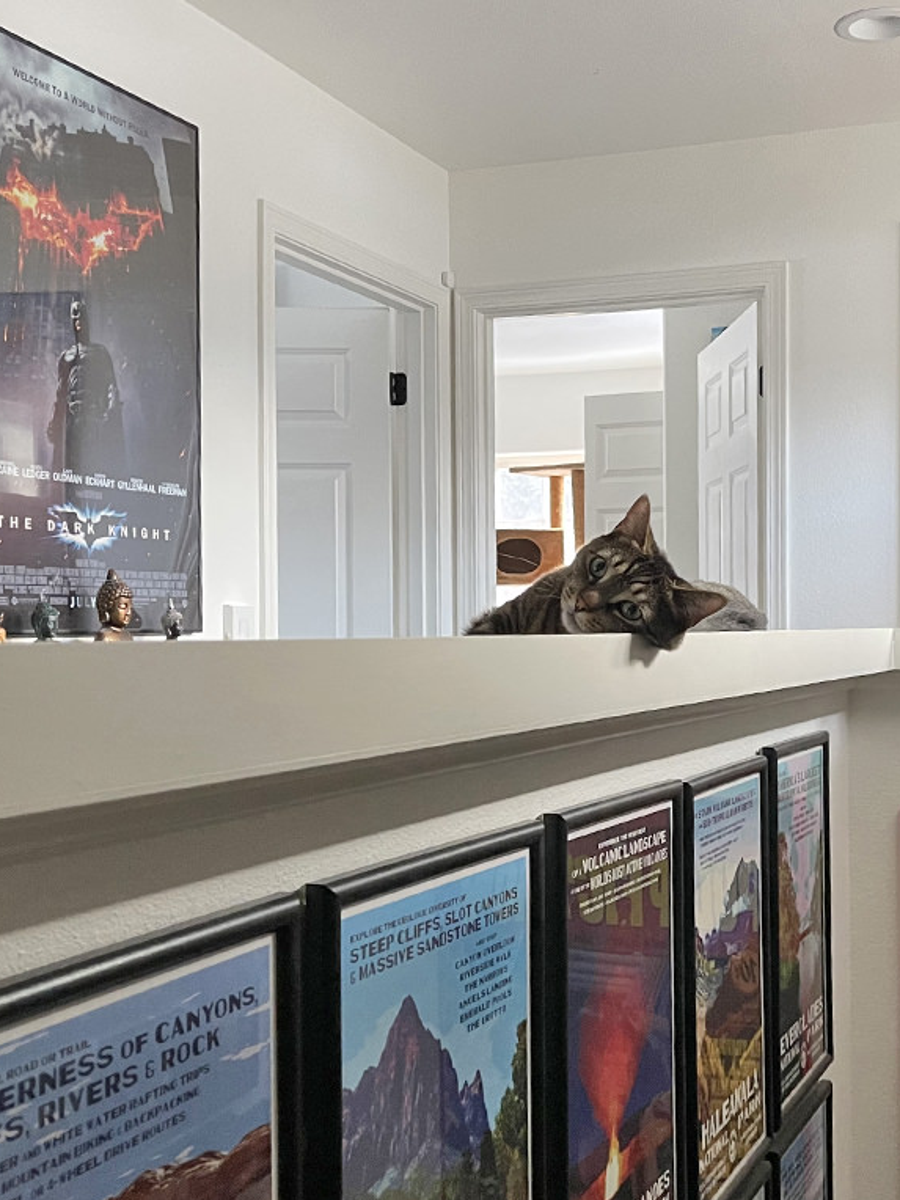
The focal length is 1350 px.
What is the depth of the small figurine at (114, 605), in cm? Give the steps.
Endpoints: (112, 569), (115, 641)
Real span ≈ 14.2 cm
Span in the image = √((115 − 112)² + (641 − 569)²) = 72 px
Depth = focal length × real span / span in the image = 1350 × 14.2 / 72 = 266.2 cm
